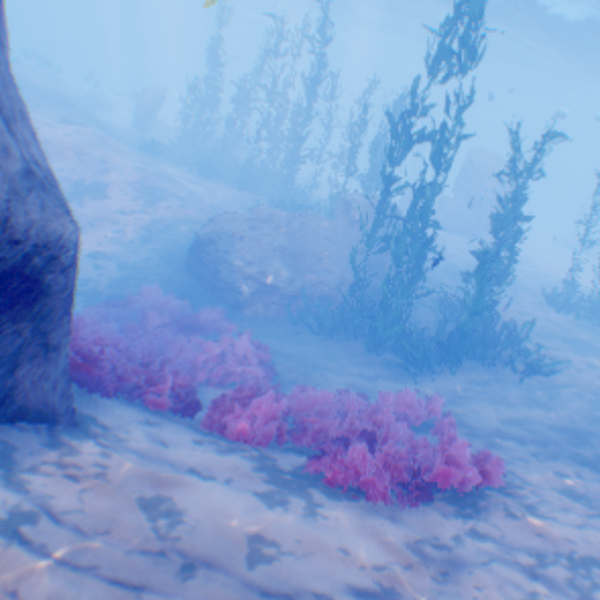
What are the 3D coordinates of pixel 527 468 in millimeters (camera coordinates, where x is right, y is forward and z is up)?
(3245, 8983, -2351)

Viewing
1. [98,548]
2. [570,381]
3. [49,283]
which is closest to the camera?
[98,548]

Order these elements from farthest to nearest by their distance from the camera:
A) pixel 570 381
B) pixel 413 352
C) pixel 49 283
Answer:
pixel 413 352, pixel 570 381, pixel 49 283

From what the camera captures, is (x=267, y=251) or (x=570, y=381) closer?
(x=570, y=381)

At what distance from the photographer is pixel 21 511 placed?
17.1 ft

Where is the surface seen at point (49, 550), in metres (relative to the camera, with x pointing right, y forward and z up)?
(-1.64, 4.98, -1.67)

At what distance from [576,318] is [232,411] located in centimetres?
1462

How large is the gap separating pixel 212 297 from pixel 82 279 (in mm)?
3260

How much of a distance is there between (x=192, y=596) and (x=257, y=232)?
41.9 ft

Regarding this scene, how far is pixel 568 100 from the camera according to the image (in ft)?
198

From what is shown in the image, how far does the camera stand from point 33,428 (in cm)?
622

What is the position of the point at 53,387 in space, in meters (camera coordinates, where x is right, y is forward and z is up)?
(-2.18, 6.54, -0.76)

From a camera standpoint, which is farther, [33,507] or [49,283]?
[49,283]

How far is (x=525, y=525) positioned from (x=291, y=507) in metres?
2.67

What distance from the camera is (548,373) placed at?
14.2m

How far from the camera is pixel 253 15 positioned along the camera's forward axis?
2841 inches

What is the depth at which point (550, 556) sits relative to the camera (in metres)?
6.55

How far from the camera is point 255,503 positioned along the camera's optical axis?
629cm

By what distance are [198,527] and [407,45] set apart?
5991 cm

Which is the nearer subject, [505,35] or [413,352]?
[413,352]

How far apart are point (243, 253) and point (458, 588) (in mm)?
11900

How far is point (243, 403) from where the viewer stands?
28.2 ft

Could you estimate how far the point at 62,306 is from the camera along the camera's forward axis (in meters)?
6.37
